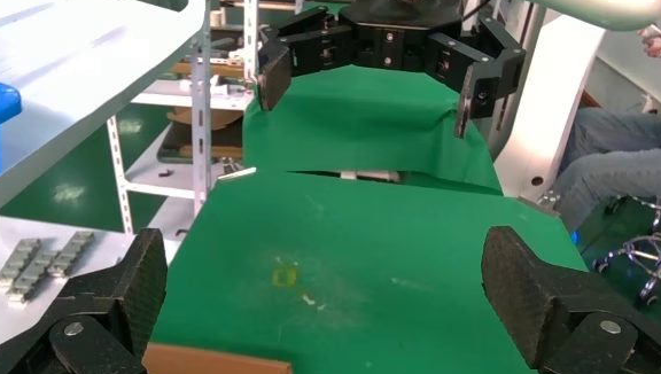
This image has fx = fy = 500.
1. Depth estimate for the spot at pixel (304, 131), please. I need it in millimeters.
1448 mm from the camera.
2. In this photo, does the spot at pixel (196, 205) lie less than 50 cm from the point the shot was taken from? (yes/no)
no
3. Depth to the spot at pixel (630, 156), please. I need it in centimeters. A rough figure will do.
Maybe 179 cm.
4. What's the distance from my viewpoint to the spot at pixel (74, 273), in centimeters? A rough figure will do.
I'd estimate 80 cm.
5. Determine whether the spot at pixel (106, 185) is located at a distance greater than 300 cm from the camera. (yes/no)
no
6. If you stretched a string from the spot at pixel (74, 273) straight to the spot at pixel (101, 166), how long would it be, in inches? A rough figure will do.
Somewhere around 74 in.
